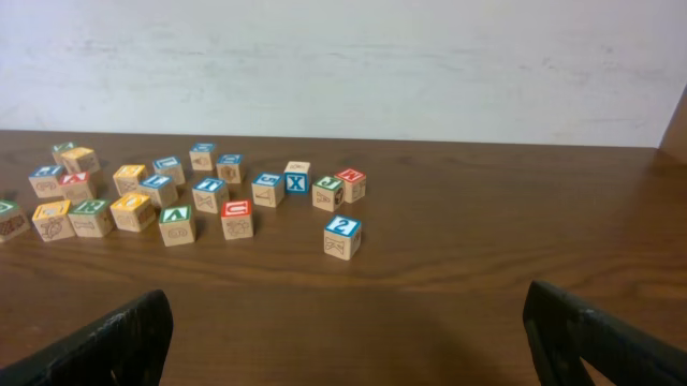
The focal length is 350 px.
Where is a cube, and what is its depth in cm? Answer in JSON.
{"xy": [345, 228], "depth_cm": 34.6}
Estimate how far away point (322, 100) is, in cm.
58.8
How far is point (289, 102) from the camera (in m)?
0.591
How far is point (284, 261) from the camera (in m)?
0.350
